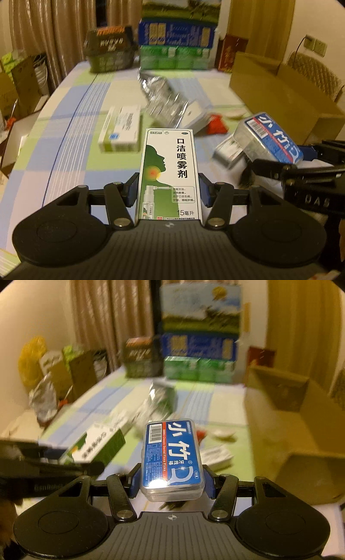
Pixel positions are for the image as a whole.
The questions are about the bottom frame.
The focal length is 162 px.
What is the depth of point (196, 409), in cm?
44.4
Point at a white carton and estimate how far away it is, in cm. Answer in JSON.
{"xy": [218, 456], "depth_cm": 27.3}
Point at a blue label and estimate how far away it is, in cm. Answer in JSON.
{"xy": [172, 459], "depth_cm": 12.4}
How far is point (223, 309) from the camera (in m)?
0.39
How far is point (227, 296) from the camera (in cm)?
35.7
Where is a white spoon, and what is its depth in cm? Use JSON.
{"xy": [223, 433], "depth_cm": 34.6}
